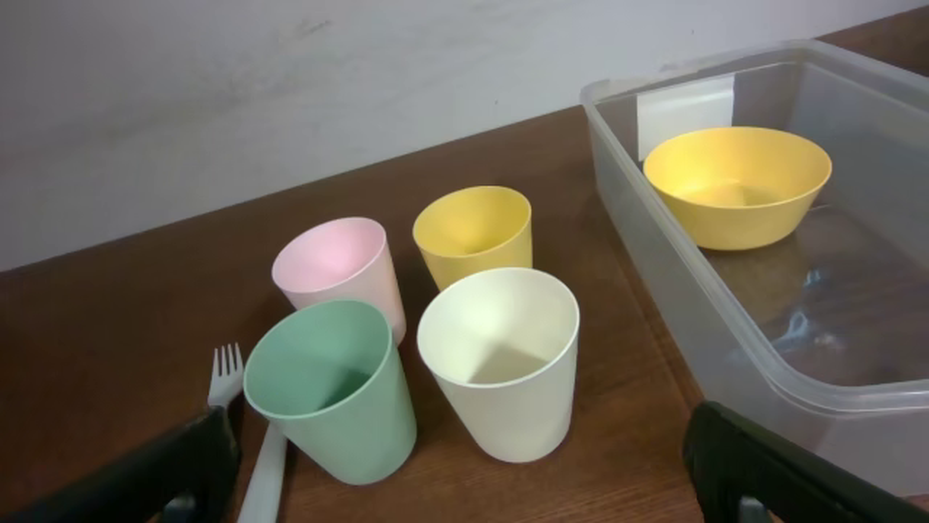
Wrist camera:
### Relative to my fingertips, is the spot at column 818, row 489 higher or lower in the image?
The spot at column 818, row 489 is lower in the image.

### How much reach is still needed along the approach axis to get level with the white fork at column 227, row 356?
Measured along the approach axis, the fingertips are short of the white fork at column 227, row 356 by 23.3 centimetres.

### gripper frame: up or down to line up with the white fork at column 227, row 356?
For pointing at the white fork at column 227, row 356, the required vertical shift in the gripper's frame is down.

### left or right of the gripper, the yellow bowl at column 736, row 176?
With the gripper as reference, the yellow bowl at column 736, row 176 sits to the right.

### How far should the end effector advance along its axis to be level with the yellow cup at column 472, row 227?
The yellow cup at column 472, row 227 lies ahead of the gripper tips, along the gripper axis, by 24.3 centimetres.

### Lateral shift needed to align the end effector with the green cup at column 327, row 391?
Lining my fingers up with the green cup at column 327, row 391 takes a sideways move of 8.6 centimetres to the left.

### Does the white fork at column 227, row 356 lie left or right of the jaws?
Aligning the TCP with the white fork at column 227, row 356 requires a shift to the left.

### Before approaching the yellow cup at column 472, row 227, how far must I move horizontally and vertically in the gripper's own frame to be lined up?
To line the gripper up with the yellow cup at column 472, row 227 in its own frame, it should move 0.4 centimetres to the right and 5.3 centimetres down.

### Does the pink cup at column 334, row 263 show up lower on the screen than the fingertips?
No.

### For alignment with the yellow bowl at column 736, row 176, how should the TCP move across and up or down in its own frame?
To line the gripper up with the yellow bowl at column 736, row 176 in its own frame, it should move 22.5 centimetres to the right and 3.5 centimetres down.

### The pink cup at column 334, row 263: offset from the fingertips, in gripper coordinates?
Measured from the fingertips in the gripper's own frame, the pink cup at column 334, row 263 lies 9.6 centimetres to the left, 7.8 centimetres down and 23.4 centimetres forward.

